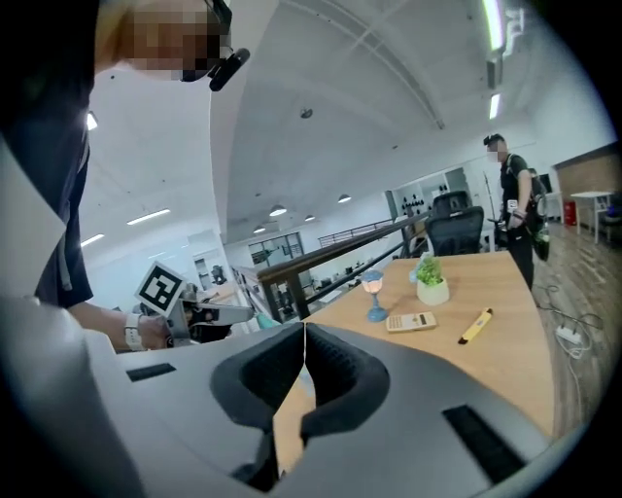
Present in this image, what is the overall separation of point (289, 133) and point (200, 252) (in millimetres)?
4003

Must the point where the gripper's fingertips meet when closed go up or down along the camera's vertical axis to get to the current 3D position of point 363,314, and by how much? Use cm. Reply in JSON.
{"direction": "down", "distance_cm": 19.5}

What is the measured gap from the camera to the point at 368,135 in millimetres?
3073

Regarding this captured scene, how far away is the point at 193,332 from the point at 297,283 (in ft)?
1.88

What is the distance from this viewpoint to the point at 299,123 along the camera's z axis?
2.37 m

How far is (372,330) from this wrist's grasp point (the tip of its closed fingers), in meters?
0.44

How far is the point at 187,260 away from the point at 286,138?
4.16 meters

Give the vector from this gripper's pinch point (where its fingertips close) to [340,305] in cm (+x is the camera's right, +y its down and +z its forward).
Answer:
(15.8, 20.4, 55.1)

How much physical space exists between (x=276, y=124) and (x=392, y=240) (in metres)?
3.94

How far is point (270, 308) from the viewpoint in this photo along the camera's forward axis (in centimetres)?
66.3

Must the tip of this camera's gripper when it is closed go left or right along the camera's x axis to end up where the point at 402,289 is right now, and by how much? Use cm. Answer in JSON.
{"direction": "right", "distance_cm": 44.3}

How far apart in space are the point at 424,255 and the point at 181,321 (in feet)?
2.23

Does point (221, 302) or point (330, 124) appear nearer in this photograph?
point (221, 302)

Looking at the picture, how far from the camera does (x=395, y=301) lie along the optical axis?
539 millimetres

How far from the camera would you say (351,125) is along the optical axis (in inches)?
105.64

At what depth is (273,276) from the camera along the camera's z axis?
667 mm

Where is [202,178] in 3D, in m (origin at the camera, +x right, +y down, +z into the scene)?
(-2.278, -1.570, 2.560)

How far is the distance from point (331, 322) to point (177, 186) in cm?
388.4

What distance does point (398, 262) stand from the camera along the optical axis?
0.97m

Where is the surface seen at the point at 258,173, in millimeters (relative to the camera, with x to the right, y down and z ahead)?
(-1345, -2074, 3527)

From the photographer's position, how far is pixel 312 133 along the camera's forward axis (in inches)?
108.27

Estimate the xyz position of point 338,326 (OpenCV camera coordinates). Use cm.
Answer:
(11.3, 28.0, 50.7)

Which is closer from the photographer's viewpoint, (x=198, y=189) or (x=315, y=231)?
(x=198, y=189)

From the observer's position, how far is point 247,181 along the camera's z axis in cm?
366.3

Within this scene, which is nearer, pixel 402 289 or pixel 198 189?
pixel 402 289

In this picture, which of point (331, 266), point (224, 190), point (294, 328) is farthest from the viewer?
point (331, 266)

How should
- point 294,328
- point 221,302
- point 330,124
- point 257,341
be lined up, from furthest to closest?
point 330,124, point 221,302, point 294,328, point 257,341
